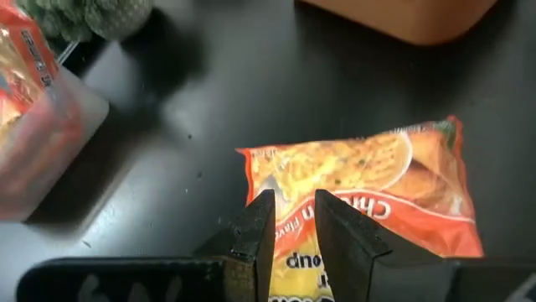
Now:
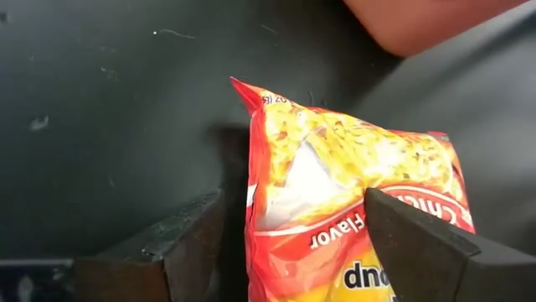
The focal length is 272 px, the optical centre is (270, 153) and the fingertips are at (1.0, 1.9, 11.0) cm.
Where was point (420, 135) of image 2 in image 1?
[388, 135]
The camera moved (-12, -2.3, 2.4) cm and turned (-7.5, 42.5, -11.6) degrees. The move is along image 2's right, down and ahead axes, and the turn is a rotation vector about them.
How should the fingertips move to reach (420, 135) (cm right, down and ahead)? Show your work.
Match in image 1: (388, 135)
Lens distortion: small
Corrected for the turn = (388, 135) rotated by (7.5, -42.5, 11.6) degrees = (182, 101)
Parallax in x = 182 − 420 = -238 px
Pixels from centre = 182 − 270 = -88 px
Depth = (focal length × move right − pixels from centre × move ahead) ÷ parallax = (272 × (-12) − (-88) × 2.4) ÷ (-238) = (-3264 − (-211.2)) ÷ (-238) = -3052.8 ÷ (-238) = 12.8 cm
Right of the camera = (x − centre x) × depth ÷ focal length = (420 − 270) × 12.8 ÷ 272 = 7.1 cm
Down from the camera = (y − centre y) × depth ÷ focal length = (135 − 153) × 12.8 ÷ 272 = -0.8 cm
From the fingertips = (right, down, depth) − fingertips = (7.1, -0.8, 12.8) − (1.0, 1.9, 11.0) = (6.1, -2.7, 1.8) cm
Between the fingers? no
